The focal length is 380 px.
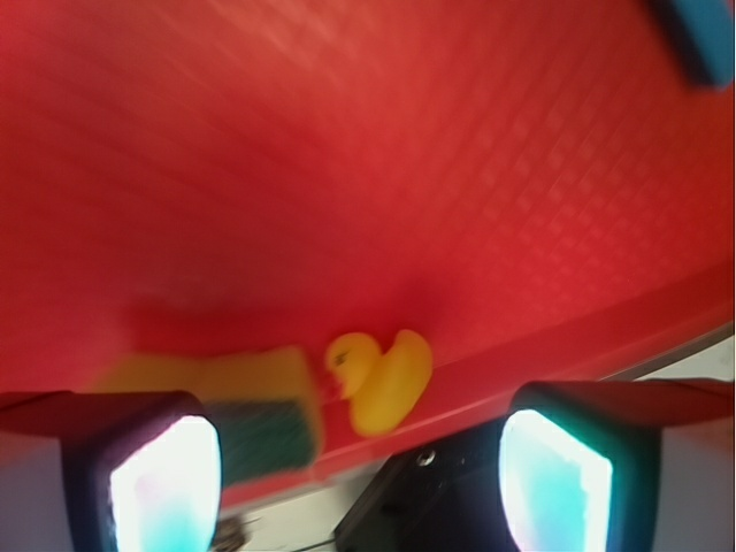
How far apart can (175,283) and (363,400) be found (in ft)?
0.212

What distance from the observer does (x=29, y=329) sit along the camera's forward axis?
10.7cm

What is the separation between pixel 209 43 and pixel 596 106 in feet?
0.369

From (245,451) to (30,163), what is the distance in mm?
94

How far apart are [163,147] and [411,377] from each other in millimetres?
91

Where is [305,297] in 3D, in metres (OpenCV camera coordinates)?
(-0.014, 0.005, 0.119)

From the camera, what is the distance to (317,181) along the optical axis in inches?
4.17

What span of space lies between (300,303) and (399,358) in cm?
3.5

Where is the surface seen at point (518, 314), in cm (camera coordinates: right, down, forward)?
(6.1, 1.2, 13.7)

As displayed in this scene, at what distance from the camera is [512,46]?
100 millimetres

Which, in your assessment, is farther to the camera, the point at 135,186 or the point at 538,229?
the point at 538,229

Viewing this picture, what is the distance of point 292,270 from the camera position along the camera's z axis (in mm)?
115

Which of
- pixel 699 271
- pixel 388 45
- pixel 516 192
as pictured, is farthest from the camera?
pixel 699 271

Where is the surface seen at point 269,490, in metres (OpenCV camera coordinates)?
(-0.027, 0.070, 0.125)

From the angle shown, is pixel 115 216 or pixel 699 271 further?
pixel 699 271

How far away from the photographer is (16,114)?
86 mm

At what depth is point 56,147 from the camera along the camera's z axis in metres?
0.091

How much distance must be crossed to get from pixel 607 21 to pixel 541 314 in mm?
97

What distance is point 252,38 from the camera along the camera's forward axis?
9.0 cm

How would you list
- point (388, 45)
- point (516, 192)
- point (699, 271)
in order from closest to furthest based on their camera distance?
point (388, 45) < point (516, 192) < point (699, 271)

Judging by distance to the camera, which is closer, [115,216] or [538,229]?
[115,216]

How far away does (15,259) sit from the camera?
3.88 inches

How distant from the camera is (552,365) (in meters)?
0.133
